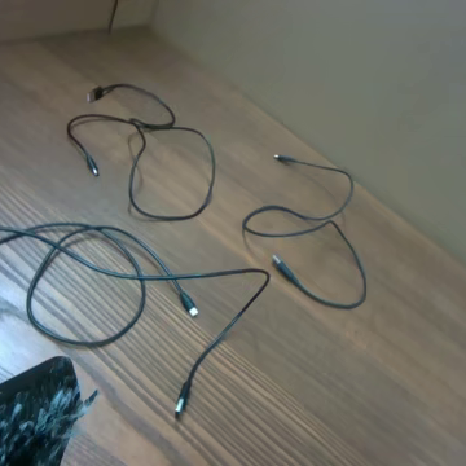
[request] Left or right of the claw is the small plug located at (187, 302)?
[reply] Left, no doubt.
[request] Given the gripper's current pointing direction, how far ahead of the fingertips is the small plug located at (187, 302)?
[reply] It's 12.4 in.
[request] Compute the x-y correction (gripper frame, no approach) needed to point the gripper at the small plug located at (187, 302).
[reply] Shift 4.2 in to the left and 7.9 in down.
